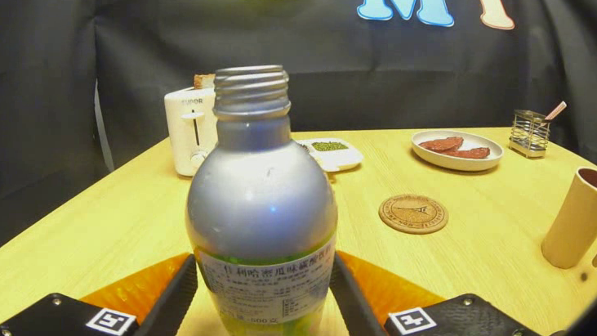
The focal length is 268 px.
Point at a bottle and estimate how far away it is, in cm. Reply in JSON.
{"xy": [261, 215], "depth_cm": 9.1}
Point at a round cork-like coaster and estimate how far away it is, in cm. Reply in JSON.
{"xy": [412, 213], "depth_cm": 27.1}
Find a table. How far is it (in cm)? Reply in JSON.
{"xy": [101, 232], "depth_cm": 29.1}
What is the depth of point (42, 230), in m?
0.284
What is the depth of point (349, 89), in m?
0.682
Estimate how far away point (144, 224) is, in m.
0.311
